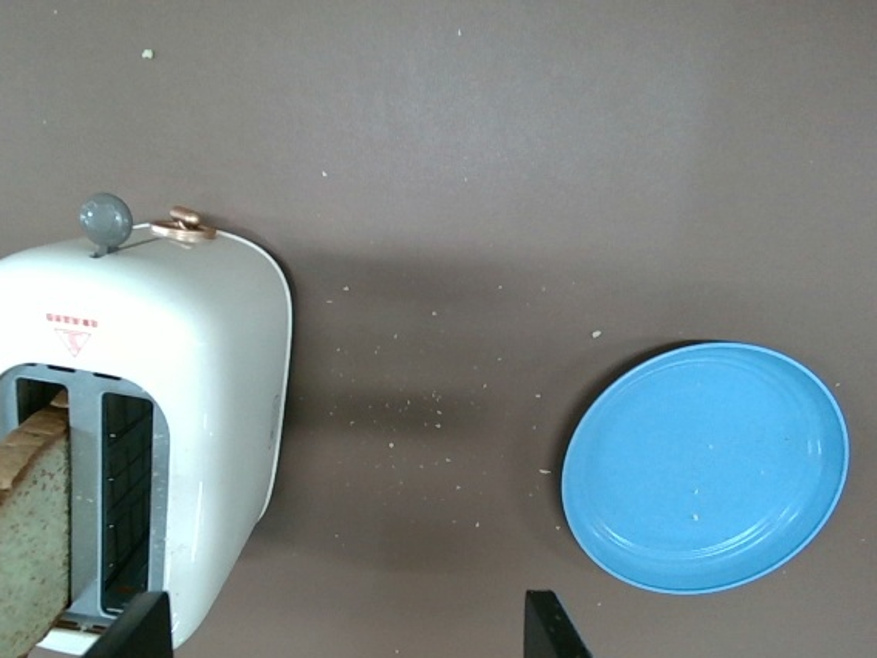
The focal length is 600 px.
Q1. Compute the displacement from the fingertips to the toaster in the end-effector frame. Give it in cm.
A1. 9.1 cm left, 7.4 cm up, 10.9 cm forward.

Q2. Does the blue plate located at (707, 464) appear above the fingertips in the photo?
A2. Yep.

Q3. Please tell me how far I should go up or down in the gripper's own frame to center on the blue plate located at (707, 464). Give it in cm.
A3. 2.6 cm down.

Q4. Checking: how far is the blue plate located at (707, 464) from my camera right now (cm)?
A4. 44.0 cm.

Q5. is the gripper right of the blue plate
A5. Nope.

